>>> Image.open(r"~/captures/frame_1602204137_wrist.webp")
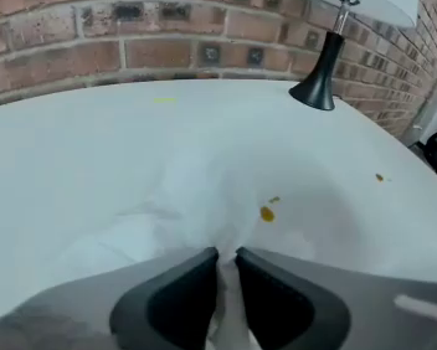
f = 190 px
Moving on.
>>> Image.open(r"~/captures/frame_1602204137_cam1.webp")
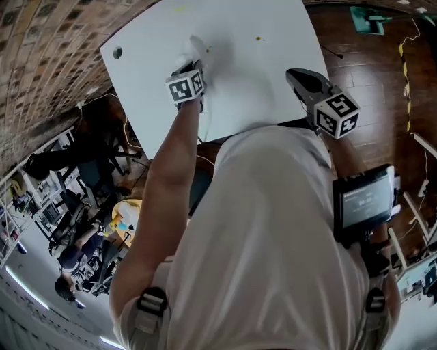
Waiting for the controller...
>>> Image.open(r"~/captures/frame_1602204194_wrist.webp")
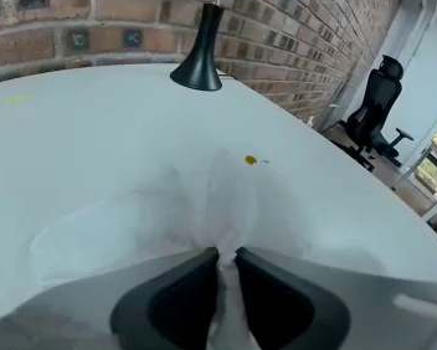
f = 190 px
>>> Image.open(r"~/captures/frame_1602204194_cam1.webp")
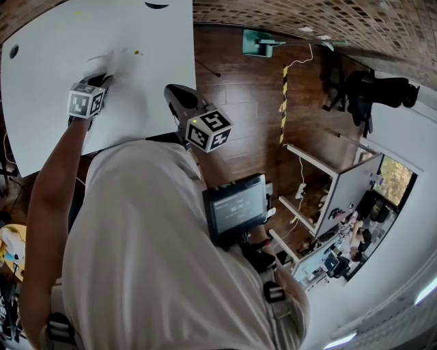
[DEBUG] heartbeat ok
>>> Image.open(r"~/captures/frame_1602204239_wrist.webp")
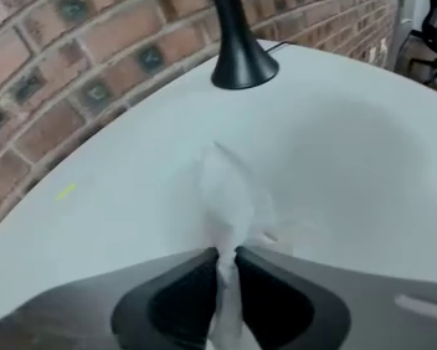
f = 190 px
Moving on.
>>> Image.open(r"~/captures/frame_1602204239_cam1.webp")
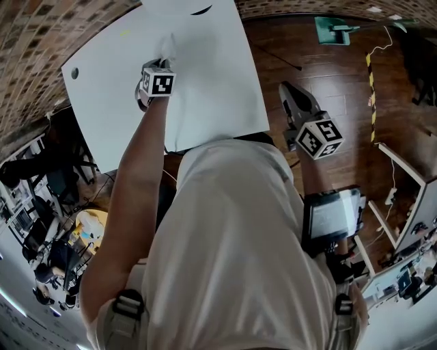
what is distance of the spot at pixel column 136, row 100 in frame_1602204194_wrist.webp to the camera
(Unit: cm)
That's 21.9 centimetres.
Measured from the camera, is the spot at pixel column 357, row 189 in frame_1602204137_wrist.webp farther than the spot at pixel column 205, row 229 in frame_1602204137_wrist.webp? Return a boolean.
true
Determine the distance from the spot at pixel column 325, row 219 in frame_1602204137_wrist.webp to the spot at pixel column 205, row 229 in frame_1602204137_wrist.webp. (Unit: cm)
About 10.2 centimetres, straight-line.
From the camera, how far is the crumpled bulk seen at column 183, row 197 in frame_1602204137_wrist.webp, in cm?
That's 14.3 centimetres.
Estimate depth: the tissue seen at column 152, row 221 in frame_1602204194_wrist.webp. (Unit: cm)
Looks like 12.8 centimetres.
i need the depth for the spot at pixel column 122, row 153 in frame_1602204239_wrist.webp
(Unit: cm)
About 21.1 centimetres from the camera.
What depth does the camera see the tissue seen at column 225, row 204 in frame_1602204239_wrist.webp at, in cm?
Estimated at 14.2 centimetres.
